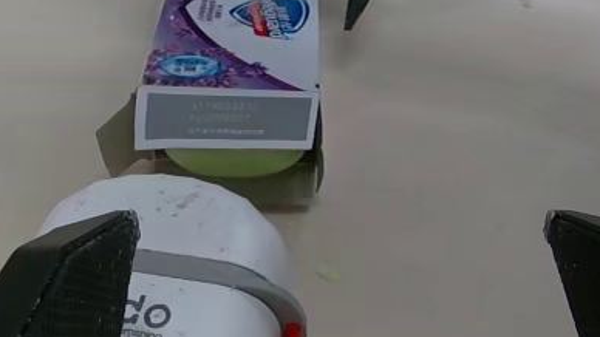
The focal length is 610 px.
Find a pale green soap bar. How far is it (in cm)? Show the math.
Position in the image: (235, 155)
Endpoints: (177, 163), (296, 163)
Apparent span = 296 - 177 = 119 px
Actual span ≈ 4.0 cm
Depth = focal length · actual span / apparent span = 610 · 4.0 / 119 = 20.5 cm
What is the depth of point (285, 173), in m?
0.223
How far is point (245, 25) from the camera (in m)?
0.227
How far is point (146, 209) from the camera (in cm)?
16.0
